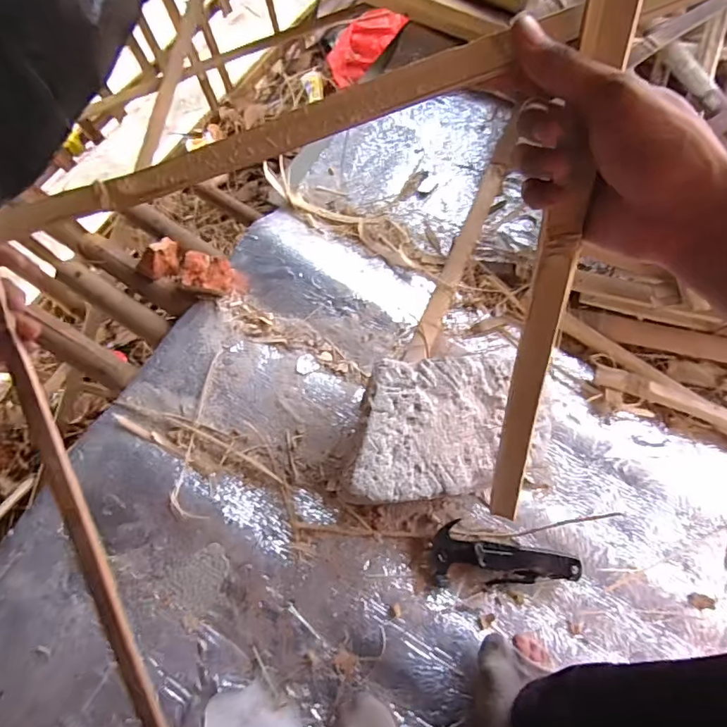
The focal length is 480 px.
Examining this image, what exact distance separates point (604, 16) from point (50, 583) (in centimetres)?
69.1

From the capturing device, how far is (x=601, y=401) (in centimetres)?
58.8

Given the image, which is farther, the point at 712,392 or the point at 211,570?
the point at 712,392

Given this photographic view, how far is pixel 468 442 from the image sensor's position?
1.610 ft

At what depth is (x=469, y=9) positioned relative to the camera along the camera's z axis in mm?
775

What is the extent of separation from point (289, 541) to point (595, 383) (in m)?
0.42

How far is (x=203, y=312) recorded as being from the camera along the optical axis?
648 millimetres

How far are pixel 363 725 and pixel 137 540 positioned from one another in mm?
308

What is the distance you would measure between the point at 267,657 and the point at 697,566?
475mm

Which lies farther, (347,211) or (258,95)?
(258,95)

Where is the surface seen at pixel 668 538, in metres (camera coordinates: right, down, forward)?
(0.341, 0.196, 0.535)

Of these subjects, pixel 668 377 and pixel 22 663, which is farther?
pixel 668 377

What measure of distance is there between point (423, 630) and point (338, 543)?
126 mm

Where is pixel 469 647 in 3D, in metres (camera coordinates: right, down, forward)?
(0.112, 0.300, 0.504)

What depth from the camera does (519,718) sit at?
17.15 inches

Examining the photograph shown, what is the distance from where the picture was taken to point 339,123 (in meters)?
0.28

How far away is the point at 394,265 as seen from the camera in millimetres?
691

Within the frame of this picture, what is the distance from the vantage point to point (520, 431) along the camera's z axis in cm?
38.8

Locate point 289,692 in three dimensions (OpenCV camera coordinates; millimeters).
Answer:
(-77, 341, 495)

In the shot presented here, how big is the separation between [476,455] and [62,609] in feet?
1.57

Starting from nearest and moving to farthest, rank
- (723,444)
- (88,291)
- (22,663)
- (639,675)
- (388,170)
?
1. (639,675)
2. (22,663)
3. (723,444)
4. (88,291)
5. (388,170)

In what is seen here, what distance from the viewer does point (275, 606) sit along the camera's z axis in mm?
516

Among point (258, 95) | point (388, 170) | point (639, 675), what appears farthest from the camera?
point (258, 95)
